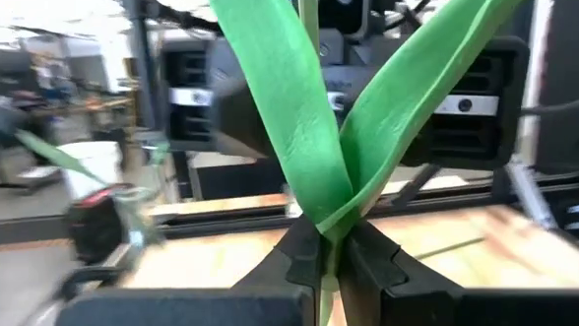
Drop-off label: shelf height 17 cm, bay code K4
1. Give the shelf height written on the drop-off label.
17 cm
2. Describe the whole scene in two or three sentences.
Long green leaves rise from between the jaws of a dark gripper in the foreground. Behind them are a light tan work surface and bulky black and grey equipment on a frame. A bright, cluttered indoor space is blurred in the background on the left.
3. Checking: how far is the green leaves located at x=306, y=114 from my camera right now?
The z-distance from the camera to the green leaves located at x=306, y=114 is 0.082m.
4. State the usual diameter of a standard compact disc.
12 cm
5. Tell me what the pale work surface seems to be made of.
Wood, by the look of it
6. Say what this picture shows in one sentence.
A dark gripper holds a plant-like item with long green leaves in front of a blurry workshop.
